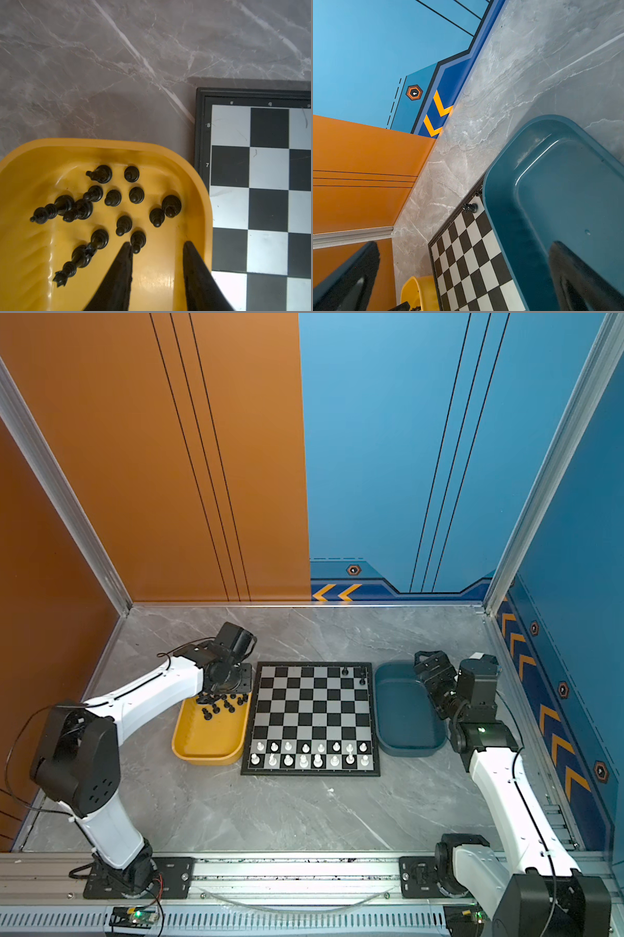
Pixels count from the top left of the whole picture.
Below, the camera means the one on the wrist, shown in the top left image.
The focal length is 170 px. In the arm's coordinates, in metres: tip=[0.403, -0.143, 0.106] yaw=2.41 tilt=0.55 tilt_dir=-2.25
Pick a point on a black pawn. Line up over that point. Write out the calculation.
Black pawn: pixel (137, 240)
Spot straight below the gripper: (159, 214)
Error right in the image: about -0.021 m
Error up in the image: about -0.023 m
Image right, in the arm's axes = (cos(yaw), sin(yaw)) = (cos(2.41), sin(2.41)) = (-0.744, 0.668)
Image up, in the arm's axes = (-sin(yaw), cos(yaw)) = (-0.668, -0.744)
Move = error right * image right + error up * image up = -0.021 * (-0.744, 0.668) + (-0.023) * (-0.668, -0.744) = (0.031, 0.003) m
New position = tip + move = (0.403, -0.143) + (0.031, 0.003) = (0.434, -0.140) m
Distance to move = sqrt(0.031^2 + 0.003^2) = 0.031 m
Lined up before the move (within 0.02 m)? 0.031 >= 0.02, so no
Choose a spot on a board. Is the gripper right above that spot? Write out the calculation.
Board: pixel (308, 188)
Spot straight below the gripper: (159, 214)
Error right in the image: about 0.137 m
Error up in the image: about 0.024 m
Image right, in the arm's axes = (cos(yaw), sin(yaw)) = (cos(2.41), sin(2.41)) = (-0.744, 0.668)
Image up, in the arm's axes = (-sin(yaw), cos(yaw)) = (-0.668, -0.744)
Move = error right * image right + error up * image up = 0.137 * (-0.744, 0.668) + 0.024 * (-0.668, -0.744) = (-0.118, 0.074) m
New position = tip + move = (0.403, -0.143) + (-0.118, 0.074) = (0.285, -0.069) m
Distance to move = sqrt((-0.118)^2 + 0.074^2) = 0.139 m
Lined up (within 0.02 m)? 0.139 >= 0.02, so no
